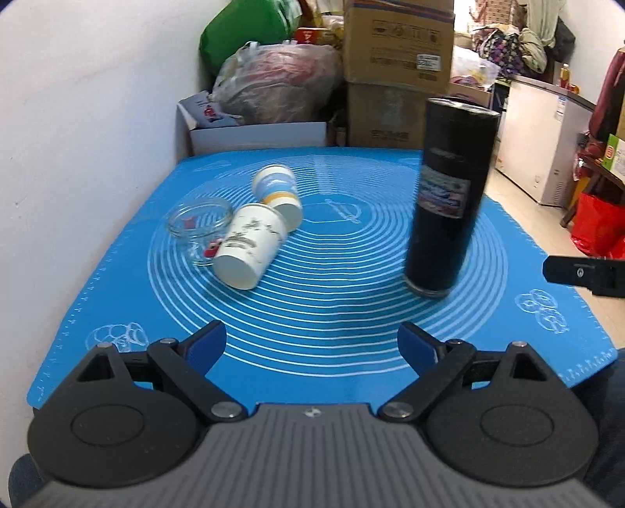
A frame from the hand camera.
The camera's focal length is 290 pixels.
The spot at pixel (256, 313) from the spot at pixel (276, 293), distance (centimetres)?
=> 3.5 cm
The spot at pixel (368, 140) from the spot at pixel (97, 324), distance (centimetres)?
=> 77.4 cm
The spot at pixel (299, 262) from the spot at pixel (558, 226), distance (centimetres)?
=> 186.6 cm
